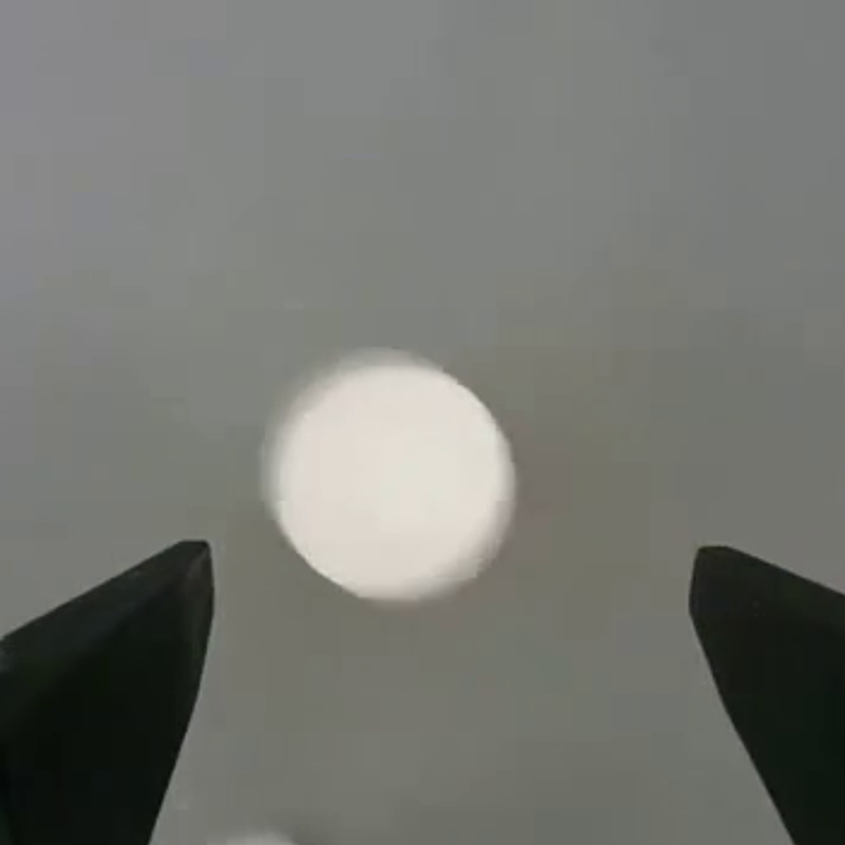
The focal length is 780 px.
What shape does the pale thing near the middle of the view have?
Round, like a disc.
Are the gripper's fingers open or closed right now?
Open.
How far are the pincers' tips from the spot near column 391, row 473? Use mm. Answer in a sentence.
It measures 44 mm.
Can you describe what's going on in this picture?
Two dark gripper fingers reach in from the lower left and right sides, spread apart over a plain grey surface. A blurry white round object sits between and a little above them, and a bit of something else pale peeks in at the bottom edge.
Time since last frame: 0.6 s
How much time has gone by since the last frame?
It has been 0.6 seconds since the last frame.
